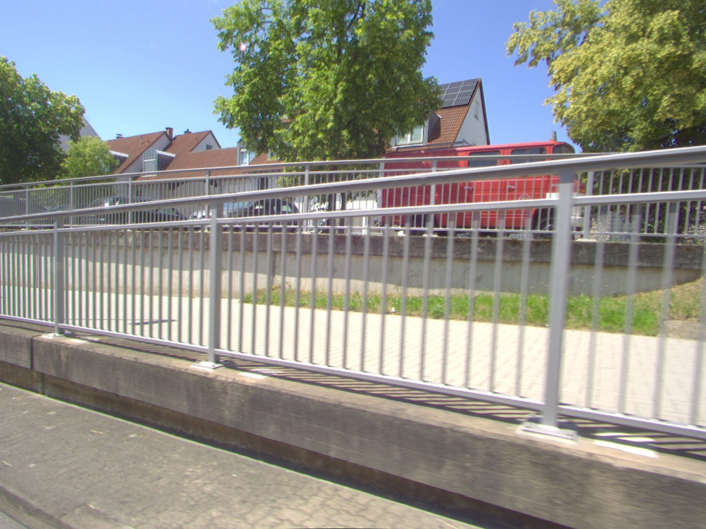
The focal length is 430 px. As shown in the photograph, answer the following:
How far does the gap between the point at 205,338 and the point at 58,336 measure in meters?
1.56

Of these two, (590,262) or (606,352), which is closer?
(606,352)

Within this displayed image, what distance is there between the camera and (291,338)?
15.6 feet

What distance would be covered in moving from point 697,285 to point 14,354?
8850mm

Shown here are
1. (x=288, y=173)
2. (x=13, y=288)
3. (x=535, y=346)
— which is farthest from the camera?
(x=288, y=173)

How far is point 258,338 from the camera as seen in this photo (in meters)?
4.65

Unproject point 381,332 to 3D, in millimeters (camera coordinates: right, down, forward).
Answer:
(337, 785, 5227)

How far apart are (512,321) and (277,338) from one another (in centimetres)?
314

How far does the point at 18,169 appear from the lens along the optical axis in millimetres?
17803

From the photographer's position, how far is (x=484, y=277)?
7.20 metres

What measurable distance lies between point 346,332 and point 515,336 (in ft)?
6.49

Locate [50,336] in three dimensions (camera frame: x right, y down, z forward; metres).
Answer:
(-3.20, 0.73, 4.45)

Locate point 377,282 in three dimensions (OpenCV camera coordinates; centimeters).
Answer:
(44, 32, 770)

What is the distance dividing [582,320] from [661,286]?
6.79 ft

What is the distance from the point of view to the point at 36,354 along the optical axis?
4.47 m

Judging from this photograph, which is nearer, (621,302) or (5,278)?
(5,278)

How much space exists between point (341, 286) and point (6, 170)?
1813 cm

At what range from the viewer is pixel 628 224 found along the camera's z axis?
21.6 feet

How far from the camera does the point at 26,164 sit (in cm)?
1895

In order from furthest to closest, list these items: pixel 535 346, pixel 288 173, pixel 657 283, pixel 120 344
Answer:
1. pixel 288 173
2. pixel 657 283
3. pixel 535 346
4. pixel 120 344

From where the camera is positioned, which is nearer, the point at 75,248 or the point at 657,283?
the point at 75,248

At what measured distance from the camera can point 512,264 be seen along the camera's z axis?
23.2 ft

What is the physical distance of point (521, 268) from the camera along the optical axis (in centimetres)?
696
